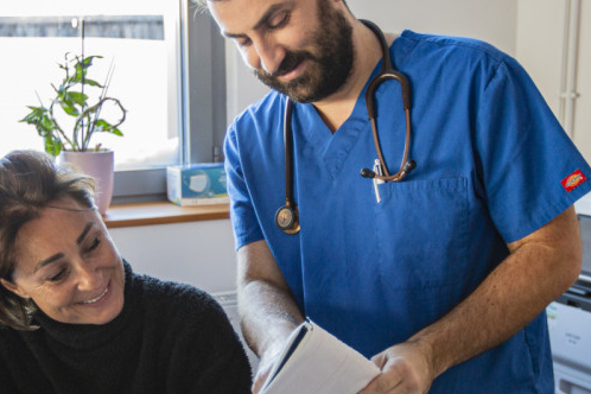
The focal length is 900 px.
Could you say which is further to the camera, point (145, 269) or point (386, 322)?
point (145, 269)

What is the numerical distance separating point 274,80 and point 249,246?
309 mm

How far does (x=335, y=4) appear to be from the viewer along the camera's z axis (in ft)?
4.64

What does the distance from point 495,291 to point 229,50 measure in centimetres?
170

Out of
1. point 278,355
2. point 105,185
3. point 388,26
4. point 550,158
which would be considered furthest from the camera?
point 388,26

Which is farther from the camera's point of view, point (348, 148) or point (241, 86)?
point (241, 86)

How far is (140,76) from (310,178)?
4.67ft

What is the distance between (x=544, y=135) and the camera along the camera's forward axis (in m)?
1.34

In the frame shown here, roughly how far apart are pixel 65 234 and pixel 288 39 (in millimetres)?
473

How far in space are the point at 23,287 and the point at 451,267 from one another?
69 centimetres

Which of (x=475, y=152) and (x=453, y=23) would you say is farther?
(x=453, y=23)

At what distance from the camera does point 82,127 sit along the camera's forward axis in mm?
2474

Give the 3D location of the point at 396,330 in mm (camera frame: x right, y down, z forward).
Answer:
(156, 206, 1389)

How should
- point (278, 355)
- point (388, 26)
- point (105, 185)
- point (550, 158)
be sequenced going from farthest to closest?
point (388, 26)
point (105, 185)
point (550, 158)
point (278, 355)

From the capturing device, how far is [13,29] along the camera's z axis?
257 centimetres

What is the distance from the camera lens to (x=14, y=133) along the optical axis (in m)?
2.60

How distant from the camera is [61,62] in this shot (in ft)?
8.57

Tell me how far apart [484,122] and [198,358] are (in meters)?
0.60

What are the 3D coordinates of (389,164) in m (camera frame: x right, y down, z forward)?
(0.14, -0.05, 1.40)

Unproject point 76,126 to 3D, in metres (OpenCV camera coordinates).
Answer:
(-0.59, -0.19, 2.45)

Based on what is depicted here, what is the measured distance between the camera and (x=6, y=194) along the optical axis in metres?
1.45

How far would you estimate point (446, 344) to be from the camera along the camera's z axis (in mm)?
1222

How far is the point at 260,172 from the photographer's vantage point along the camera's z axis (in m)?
1.53
